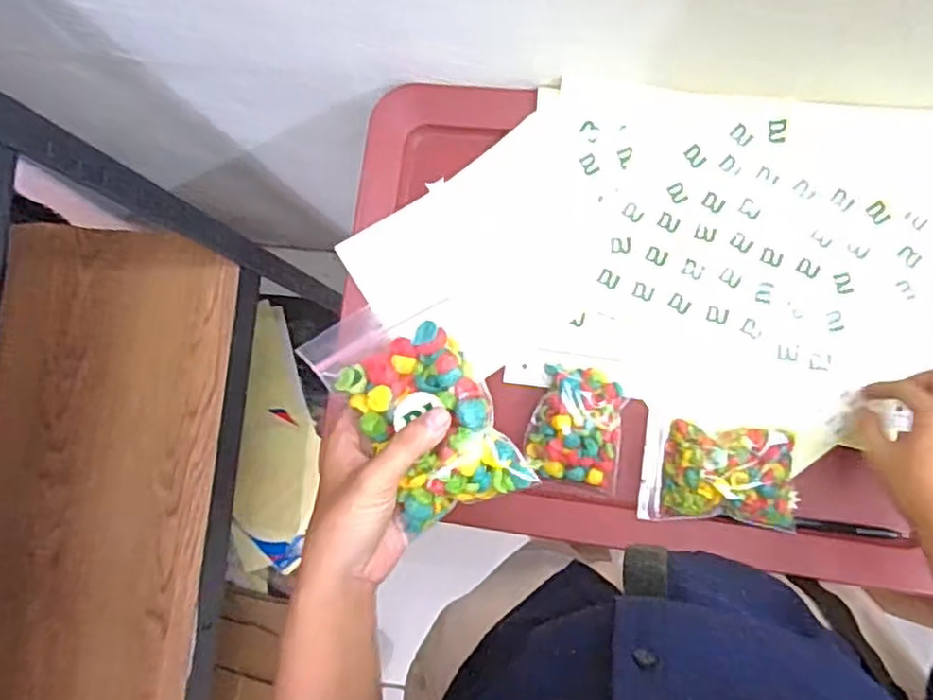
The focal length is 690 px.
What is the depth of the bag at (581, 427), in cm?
55.2
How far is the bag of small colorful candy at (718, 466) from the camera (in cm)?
53.3
